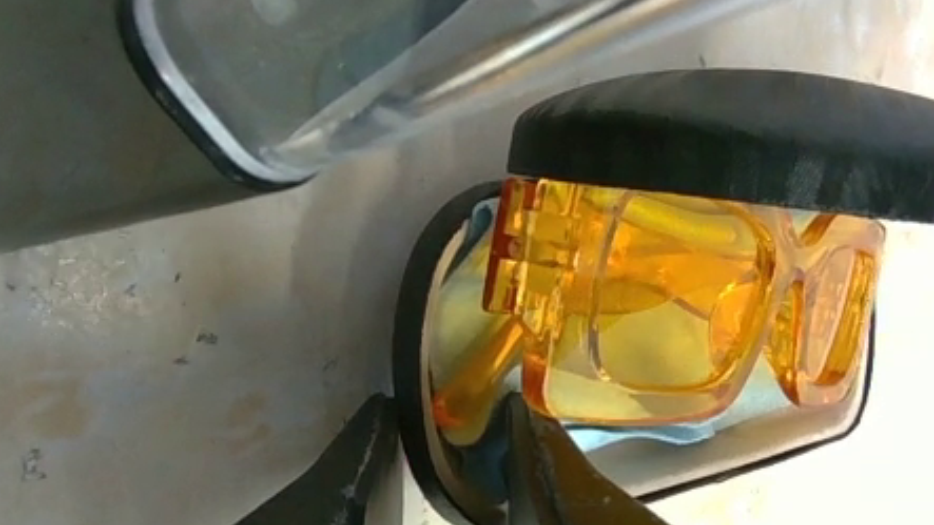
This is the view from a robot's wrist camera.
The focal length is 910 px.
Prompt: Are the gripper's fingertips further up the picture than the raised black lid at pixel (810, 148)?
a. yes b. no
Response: b

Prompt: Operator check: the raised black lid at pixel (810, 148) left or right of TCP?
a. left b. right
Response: b

